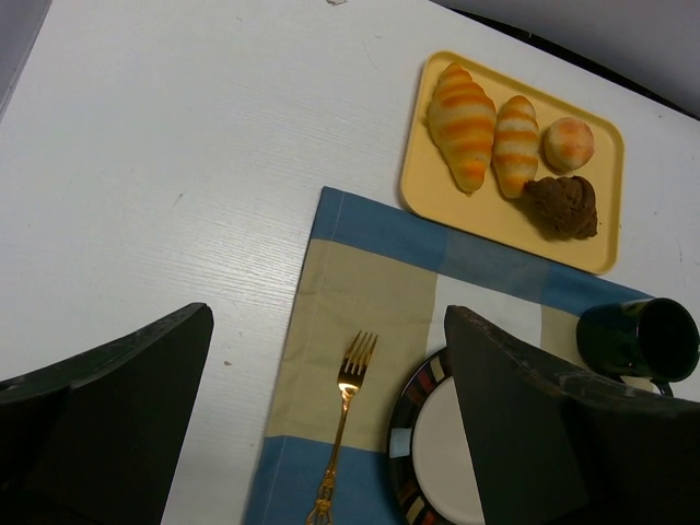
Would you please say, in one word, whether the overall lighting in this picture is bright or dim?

Dim

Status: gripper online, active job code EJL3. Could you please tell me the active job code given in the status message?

The active job code is EJL3.

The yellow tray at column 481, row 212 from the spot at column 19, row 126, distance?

It's about 48.1 centimeters.

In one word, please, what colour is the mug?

Green

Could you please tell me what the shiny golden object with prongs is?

It is a fork.

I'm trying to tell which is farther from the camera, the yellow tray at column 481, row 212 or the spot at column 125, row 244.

The yellow tray at column 481, row 212 is further away.

